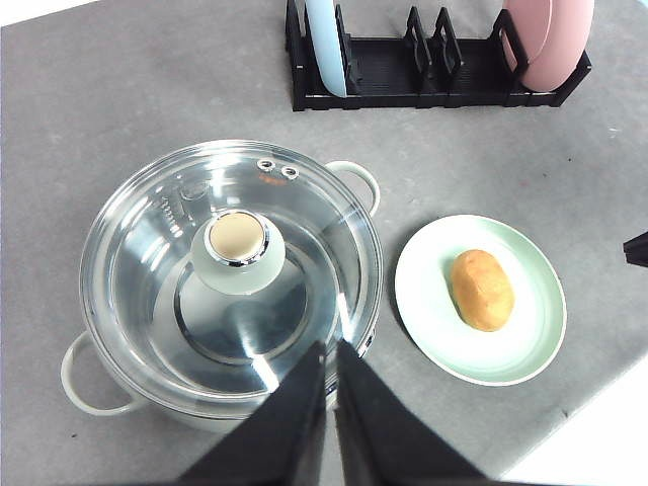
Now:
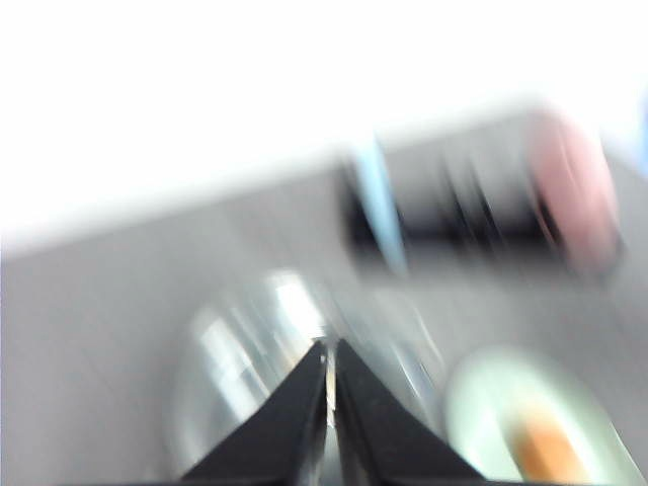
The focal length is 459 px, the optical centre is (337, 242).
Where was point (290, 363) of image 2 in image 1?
[217, 216]
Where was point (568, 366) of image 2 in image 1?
[516, 203]
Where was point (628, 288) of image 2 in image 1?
[586, 119]
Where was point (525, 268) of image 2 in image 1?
[484, 98]
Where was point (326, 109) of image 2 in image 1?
out of view
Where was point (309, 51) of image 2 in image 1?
out of view
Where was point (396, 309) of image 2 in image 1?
[340, 148]
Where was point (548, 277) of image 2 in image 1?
[506, 108]
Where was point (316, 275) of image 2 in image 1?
[247, 109]
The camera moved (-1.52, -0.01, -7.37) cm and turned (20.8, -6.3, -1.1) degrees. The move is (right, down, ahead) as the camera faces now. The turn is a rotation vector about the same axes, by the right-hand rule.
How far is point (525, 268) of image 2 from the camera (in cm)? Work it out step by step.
Match in image 1: (484, 98)
Lens distortion: small
Corrected for the turn = (484, 98) rotated by (-20.8, 6.3, 1.1) degrees = (535, 270)
Disparity in x = 535 - 525 = 10 px
Pixels from centre = 535 - 337 = 198 px
Depth = (focal length * move right - pixels from centre * move ahead) / disparity = (459 * (-1.52) - 198 * (-7.37)) / 10 = (-697.68 - (-1459.26)) / 10 = 761.58 / 10 = 76.2 cm
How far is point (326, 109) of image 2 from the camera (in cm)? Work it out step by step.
Match in image 1: out of view, so can't triangulate
Depth ≈ 87.5 cm
